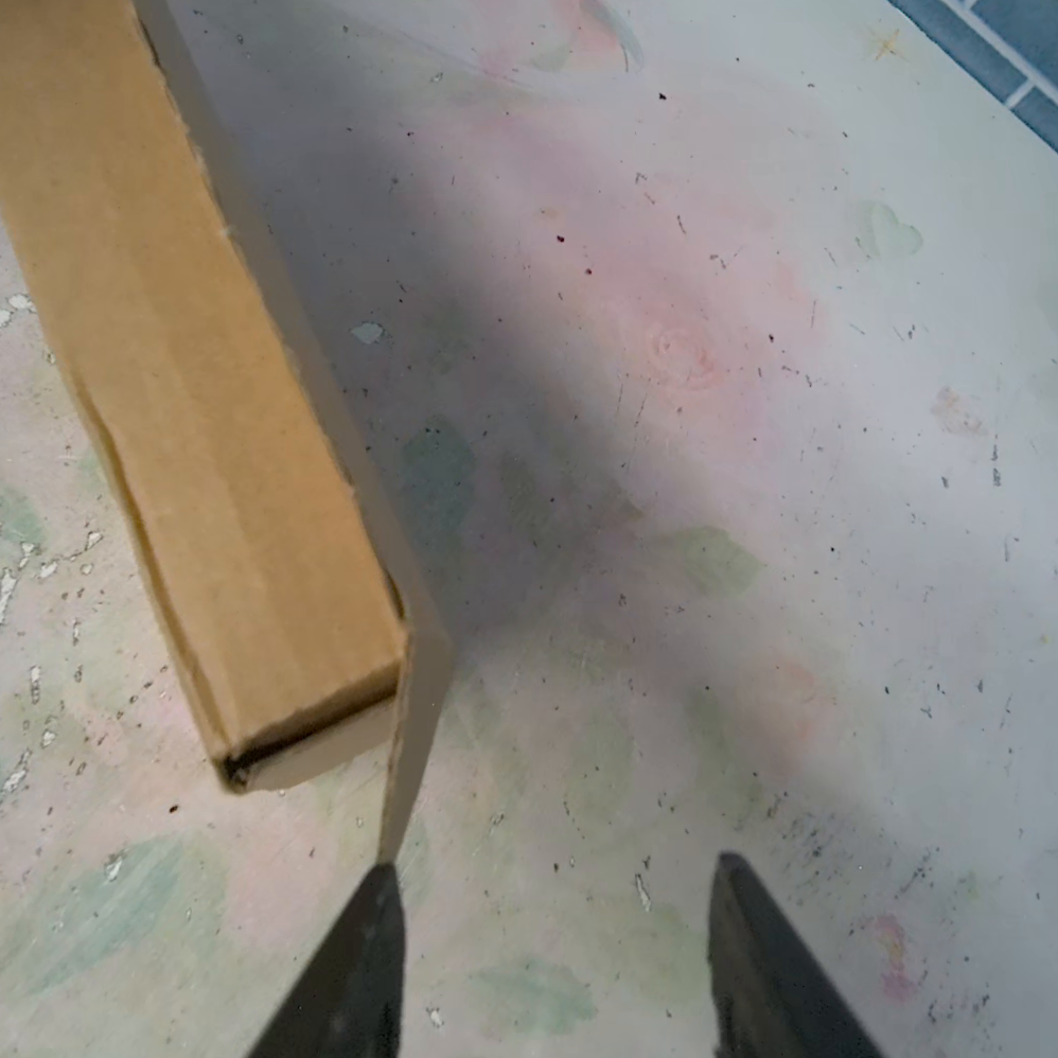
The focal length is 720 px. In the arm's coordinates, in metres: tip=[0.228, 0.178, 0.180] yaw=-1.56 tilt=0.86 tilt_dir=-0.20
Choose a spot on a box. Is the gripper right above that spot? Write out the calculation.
Box: pixel (203, 468)
Spot straight below the gripper: (425, 824)
Gap right in the image ≈ -0.053 m
Gap up in the image ≈ 0.059 m
Image right, in the arm's axes = (cos(yaw), sin(yaw)) = (cos(-1.56), sin(-1.56)) = (0.011, -1.000)
Image up, in the arm's axes = (-sin(yaw), cos(yaw)) = (1.000, 0.011)
Move = gap right * image right + gap up * image up = -0.053 * (0.011, -1.000) + 0.059 * (1.000, 0.011) = (0.058, 0.054) m
New position = tip + move = (0.228, 0.178) + (0.058, 0.054) = (0.286, 0.232) m
Length of the move = sqrt(0.058^2 + 0.054^2) = 0.079 m
Lined up (within 0.02 m)? 0.079 >= 0.02, so no
